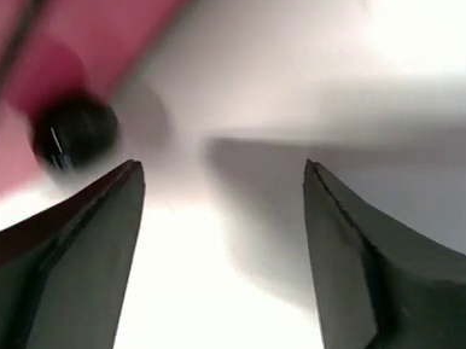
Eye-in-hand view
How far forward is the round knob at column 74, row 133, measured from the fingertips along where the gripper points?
About 1.3 centimeters
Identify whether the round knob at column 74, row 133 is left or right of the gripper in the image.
Left
